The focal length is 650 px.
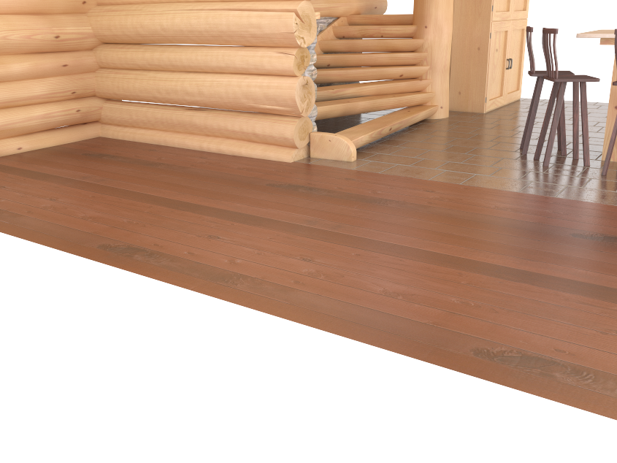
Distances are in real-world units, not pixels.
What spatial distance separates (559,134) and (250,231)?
416cm

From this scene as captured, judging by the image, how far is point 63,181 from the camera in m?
6.15

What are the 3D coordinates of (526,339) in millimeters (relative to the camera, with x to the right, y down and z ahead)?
(1047, 516, 3167)

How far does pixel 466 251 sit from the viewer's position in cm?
429

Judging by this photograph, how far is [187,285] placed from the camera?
3.79 m

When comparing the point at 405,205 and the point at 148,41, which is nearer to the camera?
the point at 405,205

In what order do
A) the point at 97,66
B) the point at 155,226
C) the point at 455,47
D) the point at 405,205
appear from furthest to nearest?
the point at 455,47
the point at 97,66
the point at 405,205
the point at 155,226

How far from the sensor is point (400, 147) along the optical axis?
7.45 metres

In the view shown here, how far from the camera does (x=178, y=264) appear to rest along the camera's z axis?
4.10 metres

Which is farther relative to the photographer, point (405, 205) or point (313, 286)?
point (405, 205)

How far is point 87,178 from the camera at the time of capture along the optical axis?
626cm

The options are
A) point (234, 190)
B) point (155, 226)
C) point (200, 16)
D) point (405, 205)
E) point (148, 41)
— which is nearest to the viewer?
point (155, 226)

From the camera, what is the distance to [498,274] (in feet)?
12.9

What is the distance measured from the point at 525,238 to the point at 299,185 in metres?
2.16

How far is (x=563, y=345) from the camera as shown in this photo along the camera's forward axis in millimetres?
3112

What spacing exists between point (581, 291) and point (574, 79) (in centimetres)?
325

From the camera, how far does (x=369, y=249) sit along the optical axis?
4339 mm

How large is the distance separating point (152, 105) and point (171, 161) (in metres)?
1.33

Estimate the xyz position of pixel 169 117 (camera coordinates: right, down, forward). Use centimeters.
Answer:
(-166, -136, 767)

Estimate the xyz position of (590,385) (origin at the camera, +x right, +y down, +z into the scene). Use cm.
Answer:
(118, 65, 278)

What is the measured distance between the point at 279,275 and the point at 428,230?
1.33 meters

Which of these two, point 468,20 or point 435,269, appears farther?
point 468,20

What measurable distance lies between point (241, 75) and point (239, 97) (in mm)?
242
